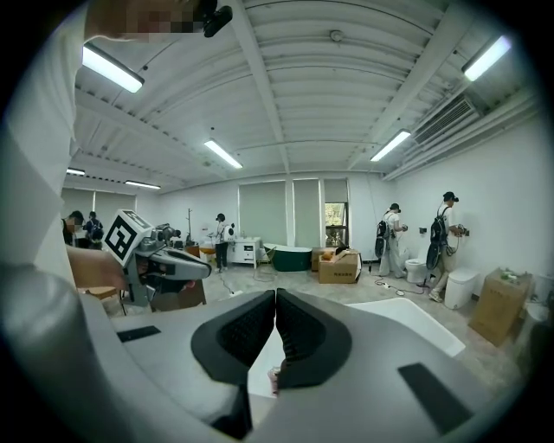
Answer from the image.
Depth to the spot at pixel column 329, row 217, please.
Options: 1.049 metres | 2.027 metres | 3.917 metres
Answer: 3.917 metres
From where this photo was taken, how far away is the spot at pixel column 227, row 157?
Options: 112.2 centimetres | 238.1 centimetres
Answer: 238.1 centimetres
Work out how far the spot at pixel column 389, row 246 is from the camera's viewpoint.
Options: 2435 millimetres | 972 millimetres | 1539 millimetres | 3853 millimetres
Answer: 2435 millimetres
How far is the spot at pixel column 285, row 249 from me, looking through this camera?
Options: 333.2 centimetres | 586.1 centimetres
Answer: 333.2 centimetres
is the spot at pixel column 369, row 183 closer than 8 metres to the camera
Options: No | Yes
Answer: Yes
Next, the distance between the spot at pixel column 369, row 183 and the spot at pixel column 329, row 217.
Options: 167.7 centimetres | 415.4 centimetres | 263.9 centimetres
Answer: 167.7 centimetres
